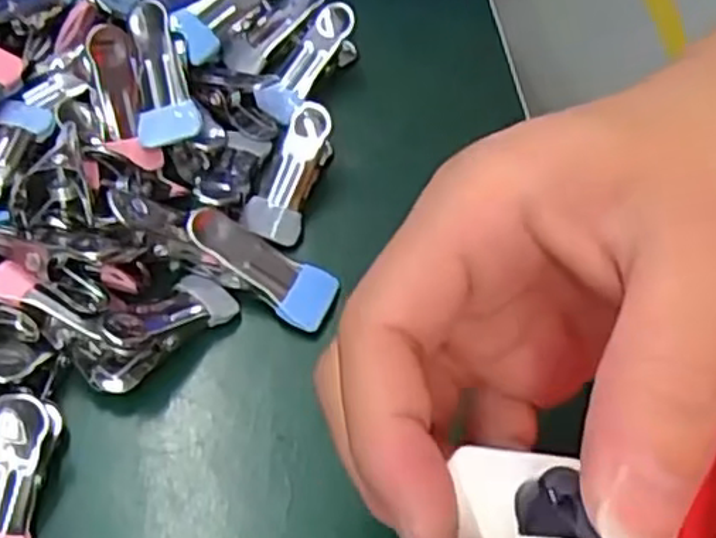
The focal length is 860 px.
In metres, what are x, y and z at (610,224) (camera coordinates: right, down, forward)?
(0.051, -0.009, 0.178)

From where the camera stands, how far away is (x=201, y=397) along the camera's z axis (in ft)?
0.903

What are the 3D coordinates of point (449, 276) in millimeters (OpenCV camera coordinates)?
(18, 2, 171)

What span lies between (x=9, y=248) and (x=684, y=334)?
19.8 cm

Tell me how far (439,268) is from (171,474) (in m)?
0.135

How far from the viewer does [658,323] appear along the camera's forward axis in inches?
6.10

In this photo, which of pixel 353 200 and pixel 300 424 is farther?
pixel 353 200

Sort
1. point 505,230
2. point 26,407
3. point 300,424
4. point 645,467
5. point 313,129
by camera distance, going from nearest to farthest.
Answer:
point 645,467 < point 505,230 < point 26,407 < point 300,424 < point 313,129

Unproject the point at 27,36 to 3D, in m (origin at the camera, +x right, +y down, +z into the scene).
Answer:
(-0.124, -0.087, 0.318)

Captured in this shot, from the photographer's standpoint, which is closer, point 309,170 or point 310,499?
point 310,499

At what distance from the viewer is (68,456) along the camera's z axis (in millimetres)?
267

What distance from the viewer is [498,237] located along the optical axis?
0.574 feet

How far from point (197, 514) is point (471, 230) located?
0.137 m

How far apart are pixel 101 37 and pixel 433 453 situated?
0.662 ft

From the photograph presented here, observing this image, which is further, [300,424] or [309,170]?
[309,170]

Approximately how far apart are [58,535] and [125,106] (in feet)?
0.477

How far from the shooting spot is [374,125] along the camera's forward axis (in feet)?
1.111

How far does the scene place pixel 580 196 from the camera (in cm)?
17.7

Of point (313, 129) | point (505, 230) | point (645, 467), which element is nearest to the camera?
point (645, 467)

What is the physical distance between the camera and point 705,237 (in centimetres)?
16.3

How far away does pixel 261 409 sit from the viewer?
27.5 cm

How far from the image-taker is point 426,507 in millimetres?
154

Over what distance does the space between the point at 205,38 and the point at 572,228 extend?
0.197 m
